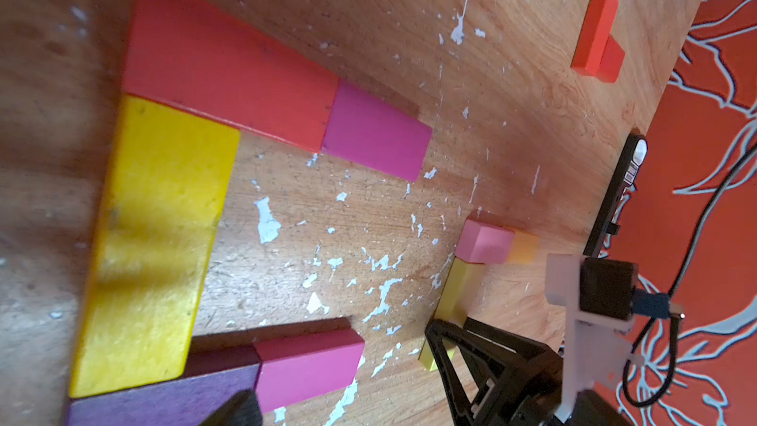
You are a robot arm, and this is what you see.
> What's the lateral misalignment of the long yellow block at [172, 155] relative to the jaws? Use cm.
left by 7.3 cm
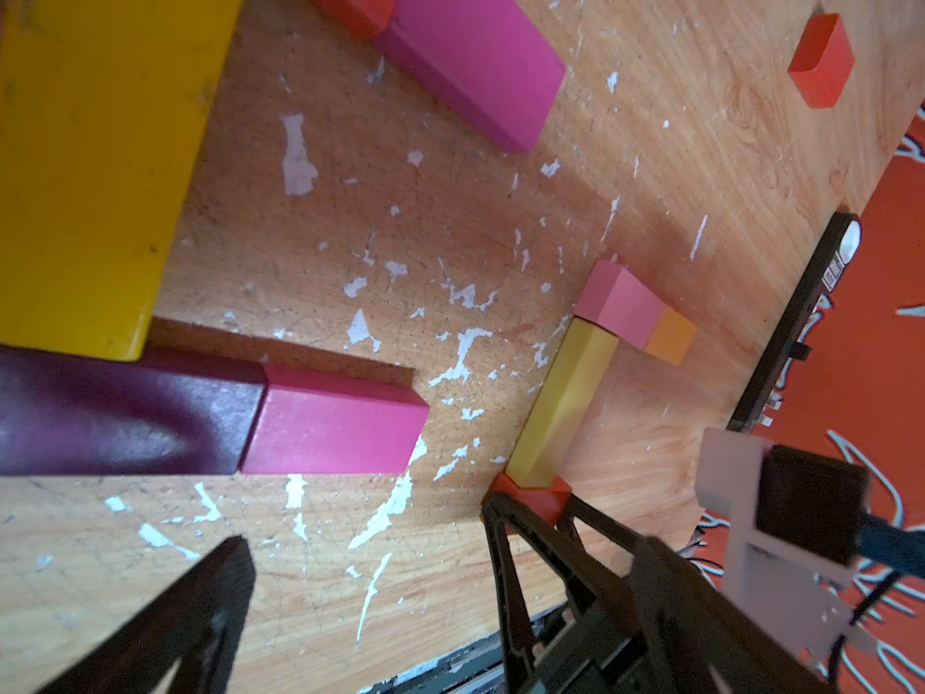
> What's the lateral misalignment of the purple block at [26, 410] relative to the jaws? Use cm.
left by 8.6 cm
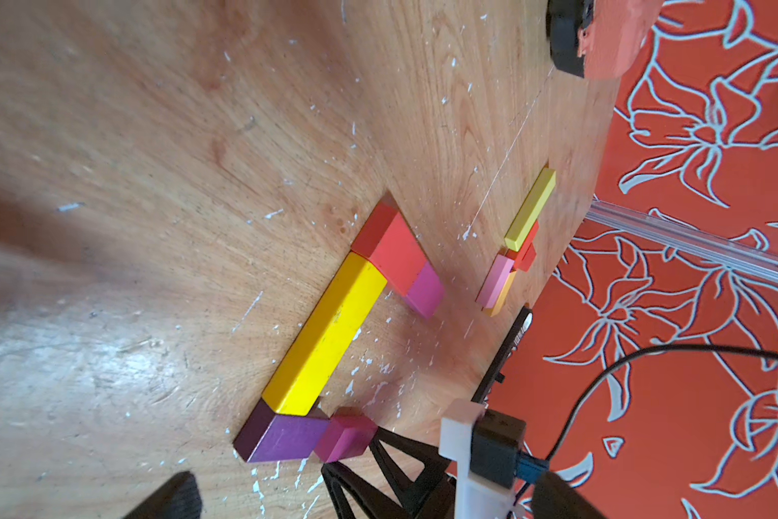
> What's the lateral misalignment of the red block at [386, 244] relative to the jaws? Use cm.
right by 1.3 cm
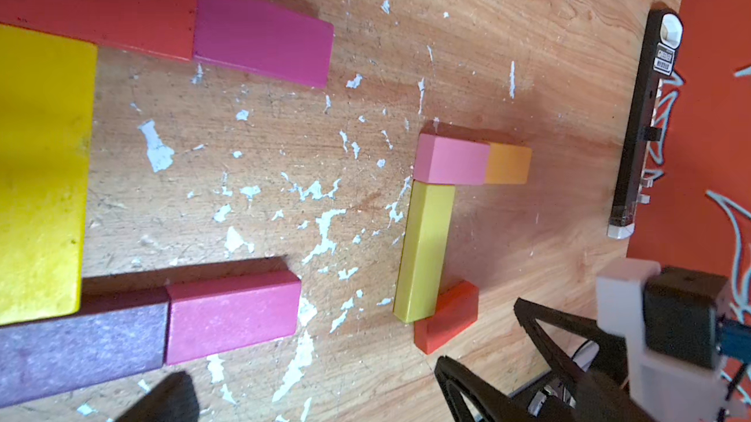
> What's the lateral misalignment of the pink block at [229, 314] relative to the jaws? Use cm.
left by 7.0 cm
